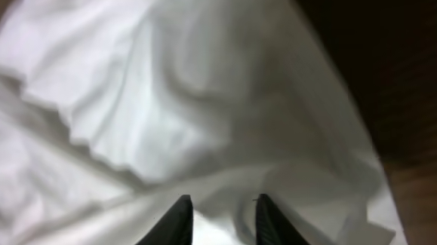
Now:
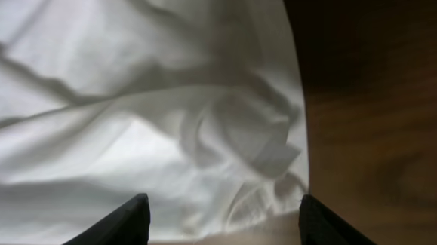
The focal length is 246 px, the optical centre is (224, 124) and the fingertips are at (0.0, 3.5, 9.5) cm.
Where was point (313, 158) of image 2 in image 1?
[413, 240]
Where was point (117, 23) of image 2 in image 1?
[168, 112]
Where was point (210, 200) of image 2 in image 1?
out of view
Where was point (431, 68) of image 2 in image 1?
out of view
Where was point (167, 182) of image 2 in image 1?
out of view
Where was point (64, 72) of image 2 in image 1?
[132, 158]
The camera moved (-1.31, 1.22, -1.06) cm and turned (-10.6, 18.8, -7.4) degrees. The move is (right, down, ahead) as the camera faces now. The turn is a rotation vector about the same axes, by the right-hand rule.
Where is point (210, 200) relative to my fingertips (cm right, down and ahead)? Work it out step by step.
Match in image 1: out of view, so can't triangulate
Depth ≈ 16.9 cm
Right of the camera = (x - centre x) * depth / focal length = (210 - 224) * 16.9 / 246 = -1.0 cm
Down from the camera = (y - centre y) * depth / focal length = (200 - 124) * 16.9 / 246 = 5.2 cm
Offset = (right, down, depth) - fingertips = (-1.0, 5.2, 16.9) - (0.0, 3.5, 9.5) = (-1.0, 1.7, 7.4) cm
Would closing now pinch that exact spot? no
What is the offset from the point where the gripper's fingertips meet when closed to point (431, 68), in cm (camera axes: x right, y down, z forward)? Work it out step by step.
Match in image 1: out of view, so can't triangulate
Depth ≈ 13.6 cm
Right of the camera ≈ 11.6 cm
Down from the camera ≈ -3.1 cm
Offset = (right, down, depth) - fingertips = (11.6, -3.1, 13.6) - (0.0, 3.5, 9.5) = (11.6, -6.6, 4.1) cm
Would closing now pinch that exact spot? no
